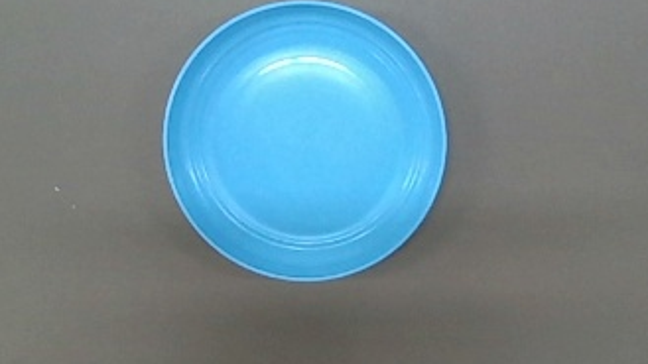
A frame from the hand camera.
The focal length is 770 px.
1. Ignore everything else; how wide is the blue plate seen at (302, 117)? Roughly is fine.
Approx. 8 inches
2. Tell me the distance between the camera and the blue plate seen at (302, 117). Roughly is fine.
Approx. 22 inches
